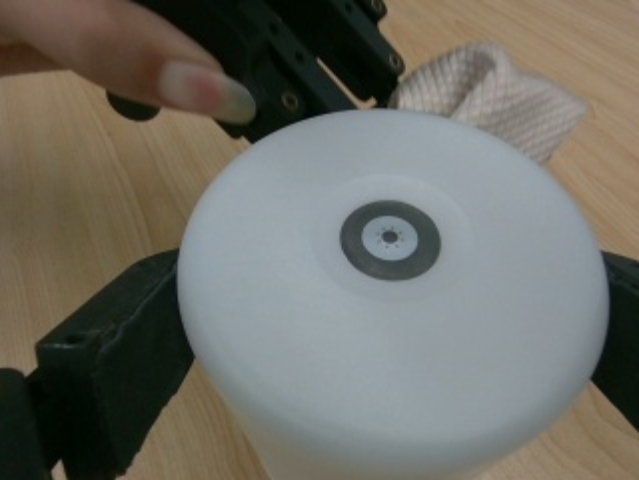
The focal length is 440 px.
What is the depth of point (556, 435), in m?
0.17
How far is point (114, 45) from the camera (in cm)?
10.5
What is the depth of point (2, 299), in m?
0.21
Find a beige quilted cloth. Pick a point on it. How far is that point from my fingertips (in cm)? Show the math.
Where the fingertips would meet: pixel (379, 265), depth ≈ 11.2 cm
Beige quilted cloth: pixel (470, 87), depth ≈ 12.9 cm
Forward = object depth - fingertip depth = 12.9 - 11.2 = 1.7 cm
Right of the fingertips ≈ 2.9 cm
Down from the fingertips ≈ -5.2 cm
Straight-line distance = sqrt(forward^2 + right^2 + down^2) = sqrt(1.7^2 + 2.9^2 + (-5.2)^2) = 6.2 cm
